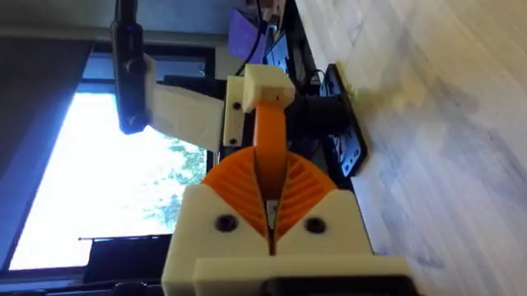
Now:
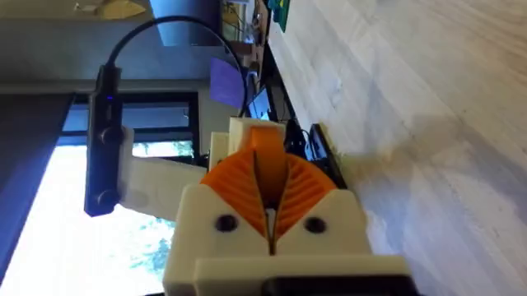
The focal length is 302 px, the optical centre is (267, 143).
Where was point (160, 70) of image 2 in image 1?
[178, 22]
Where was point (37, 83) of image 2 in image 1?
[57, 28]
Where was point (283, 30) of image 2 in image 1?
out of view
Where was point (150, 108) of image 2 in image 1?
[167, 61]
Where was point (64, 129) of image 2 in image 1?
[84, 76]
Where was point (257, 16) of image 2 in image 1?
out of view
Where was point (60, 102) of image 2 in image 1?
[79, 49]
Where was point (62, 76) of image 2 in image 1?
[81, 23]
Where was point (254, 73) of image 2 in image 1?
[274, 26]
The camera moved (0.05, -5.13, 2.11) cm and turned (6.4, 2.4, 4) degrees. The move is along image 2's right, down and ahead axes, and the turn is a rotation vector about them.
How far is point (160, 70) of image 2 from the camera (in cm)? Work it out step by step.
Same point in image 1: (178, 22)
Lens distortion: small
Corrected for the turn = (178, 22) rotated by (-6.4, -2.4, -4) degrees = (161, 65)
Parallax in y = 65 - 70 = -5 px, too small to triangulate
Estimated depth ≈ 276.4 cm
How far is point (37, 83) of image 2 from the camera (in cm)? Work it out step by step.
Same point in image 1: (57, 28)
Lens distortion: small
Corrected for the turn = (57, 28) rotated by (-6.4, -2.4, -4) degrees = (39, 77)
Parallax in y = 77 - 83 = -6 px, too small to triangulate
Estimated depth ≈ 254.3 cm
